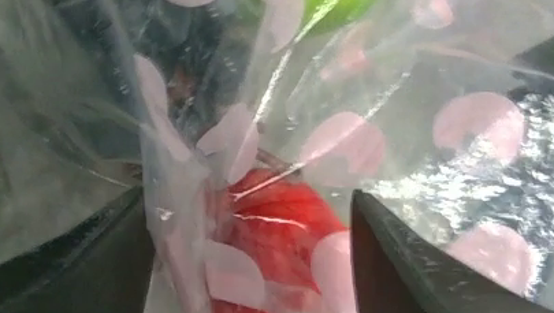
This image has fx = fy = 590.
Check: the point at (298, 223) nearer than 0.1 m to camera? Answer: Nope.
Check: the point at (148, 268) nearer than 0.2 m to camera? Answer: Yep.
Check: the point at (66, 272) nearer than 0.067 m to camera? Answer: Nope.
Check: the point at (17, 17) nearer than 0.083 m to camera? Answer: Nope.
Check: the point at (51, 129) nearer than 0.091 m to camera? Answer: Nope.
